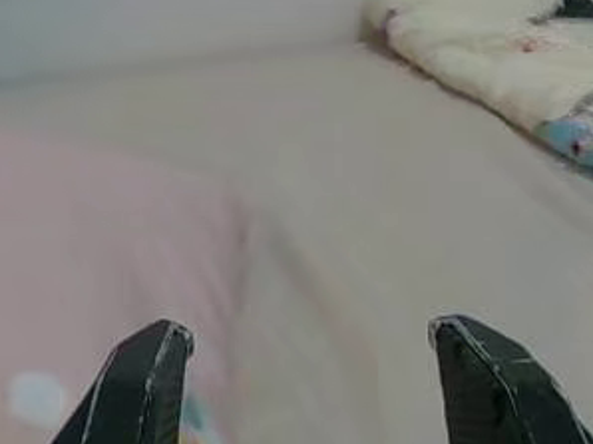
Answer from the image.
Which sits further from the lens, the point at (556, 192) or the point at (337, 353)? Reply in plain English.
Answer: It's the point at (556, 192).
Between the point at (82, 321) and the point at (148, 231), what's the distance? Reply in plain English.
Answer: I'd say 4.3 inches.
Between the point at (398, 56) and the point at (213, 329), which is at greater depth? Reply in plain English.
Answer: That's the point at (398, 56).
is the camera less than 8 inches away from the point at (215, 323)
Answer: No.
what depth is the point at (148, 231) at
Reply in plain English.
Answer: Close to 15.9 inches.
